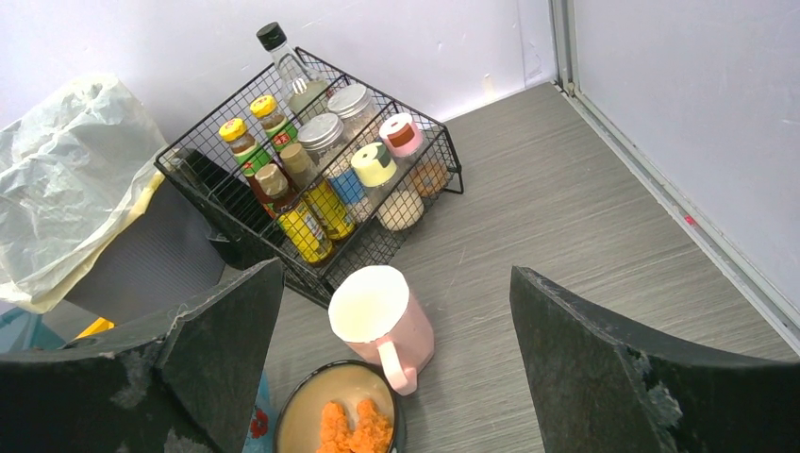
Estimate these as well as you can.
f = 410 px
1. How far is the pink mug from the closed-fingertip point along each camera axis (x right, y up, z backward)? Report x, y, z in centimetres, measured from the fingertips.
(-2.1, -6.3, -22.1)
